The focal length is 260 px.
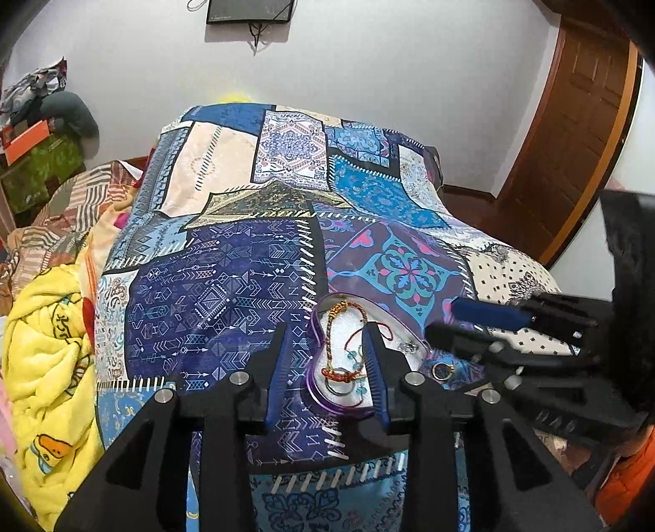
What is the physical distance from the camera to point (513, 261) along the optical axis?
344 mm

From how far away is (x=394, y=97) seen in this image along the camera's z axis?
4.037 feet

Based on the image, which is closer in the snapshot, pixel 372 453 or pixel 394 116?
pixel 372 453

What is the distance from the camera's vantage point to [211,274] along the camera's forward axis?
22.4cm

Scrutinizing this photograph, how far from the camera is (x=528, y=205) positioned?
151.3cm

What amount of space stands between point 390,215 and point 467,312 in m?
0.383

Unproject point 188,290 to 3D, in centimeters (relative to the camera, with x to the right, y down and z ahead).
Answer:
(-12.9, 2.3, 21.4)

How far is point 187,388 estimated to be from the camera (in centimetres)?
16.5

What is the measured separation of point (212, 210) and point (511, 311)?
1.305 feet

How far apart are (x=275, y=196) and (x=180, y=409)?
35.2cm

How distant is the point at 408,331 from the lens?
206mm

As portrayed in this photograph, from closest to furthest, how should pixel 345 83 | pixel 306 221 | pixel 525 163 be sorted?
1. pixel 306 221
2. pixel 345 83
3. pixel 525 163

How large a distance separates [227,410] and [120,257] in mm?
311

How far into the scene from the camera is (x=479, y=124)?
1414 mm

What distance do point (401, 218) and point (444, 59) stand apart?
4.499 ft

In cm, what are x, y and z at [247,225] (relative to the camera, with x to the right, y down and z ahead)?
(-8.9, -4.5, 27.3)

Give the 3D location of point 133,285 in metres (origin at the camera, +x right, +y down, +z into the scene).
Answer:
(-0.214, 0.022, 0.224)

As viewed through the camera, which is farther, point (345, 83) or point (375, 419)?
point (345, 83)

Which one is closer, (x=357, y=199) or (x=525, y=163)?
(x=357, y=199)

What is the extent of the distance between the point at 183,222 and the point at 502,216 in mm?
2299

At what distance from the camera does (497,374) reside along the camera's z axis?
9.4 centimetres

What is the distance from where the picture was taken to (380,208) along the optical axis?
0.518 meters

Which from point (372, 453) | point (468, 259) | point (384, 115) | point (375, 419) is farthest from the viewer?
point (384, 115)
